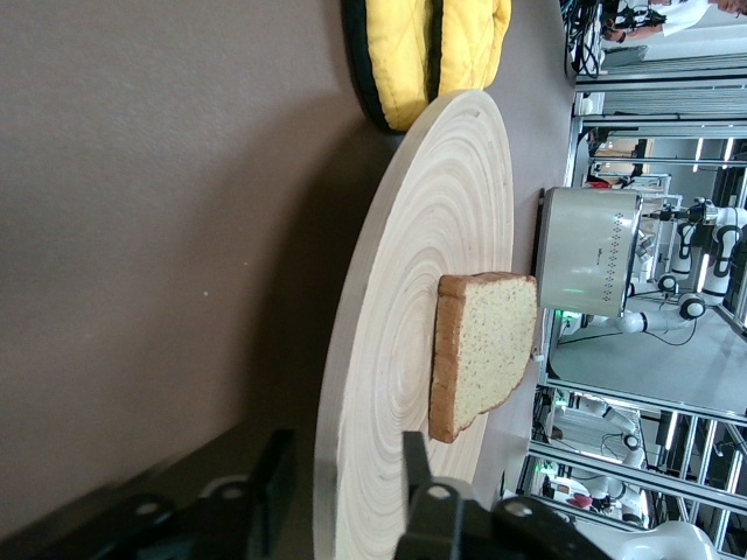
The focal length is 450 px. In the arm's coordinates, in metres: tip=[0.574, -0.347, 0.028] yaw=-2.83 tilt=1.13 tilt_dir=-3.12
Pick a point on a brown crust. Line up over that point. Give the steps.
Brown crust: pixel (452, 286)
Where the gripper would land: (348, 456)
Error right in the picture ≈ 0.135 m
Error up in the picture ≈ 0.020 m
Picture right, in the arm's axes = (cos(yaw), sin(yaw)) = (cos(-2.83), sin(-2.83)) = (-0.952, -0.307)
Picture up, in the arm's axes = (-sin(yaw), cos(yaw)) = (0.307, -0.952)
Move = error right × picture right + error up × picture up = 0.135 × (-0.952, -0.307) + 0.020 × (0.307, -0.952) = (-0.122, -0.060) m
New position = tip + move = (0.574, -0.347) + (-0.122, -0.060) = (0.452, -0.407) m
Length of the move = √((-0.122)² + (-0.060)²) = 0.136 m
Already lined up (within 0.02 m)? 0.136 ≥ 0.02, so no
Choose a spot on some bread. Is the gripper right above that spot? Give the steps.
Bread: pixel (486, 314)
Where the gripper would land: (348, 456)
Error right in the picture ≈ 0.167 m
Error up in the picture ≈ -0.010 m, after correcting for the viewing angle (in raw pixels, the point is above the landing spot)
Picture right, in the arm's axes = (cos(yaw), sin(yaw)) = (cos(-2.83), sin(-2.83)) = (-0.952, -0.307)
Picture up, in the arm's axes = (-sin(yaw), cos(yaw)) = (0.307, -0.952)
Move = error right × picture right + error up × picture up = 0.167 × (-0.952, -0.307) + (-0.010) × (0.307, -0.952) = (-0.162, -0.042) m
New position = tip + move = (0.574, -0.347) + (-0.162, -0.042) = (0.412, -0.389) m
Length of the move = √((-0.162)² + (-0.042)²) = 0.167 m
Lined up (within 0.02 m)? 0.167 ≥ 0.02, so no
